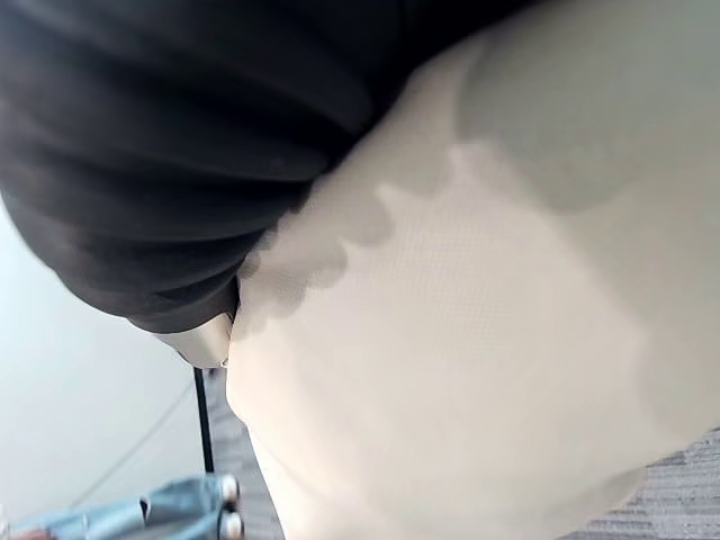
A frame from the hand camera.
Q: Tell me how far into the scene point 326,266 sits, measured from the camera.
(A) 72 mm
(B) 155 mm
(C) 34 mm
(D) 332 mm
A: (A) 72 mm
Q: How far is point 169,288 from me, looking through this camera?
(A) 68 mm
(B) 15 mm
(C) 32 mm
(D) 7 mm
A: (A) 68 mm
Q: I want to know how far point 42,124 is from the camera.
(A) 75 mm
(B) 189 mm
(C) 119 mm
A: (A) 75 mm
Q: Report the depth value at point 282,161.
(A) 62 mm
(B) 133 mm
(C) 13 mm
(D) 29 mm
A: (A) 62 mm
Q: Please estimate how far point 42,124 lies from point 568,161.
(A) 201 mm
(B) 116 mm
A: (B) 116 mm
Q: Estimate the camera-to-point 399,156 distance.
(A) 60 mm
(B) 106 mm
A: (A) 60 mm
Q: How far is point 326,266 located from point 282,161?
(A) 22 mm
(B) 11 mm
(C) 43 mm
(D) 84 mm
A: (A) 22 mm
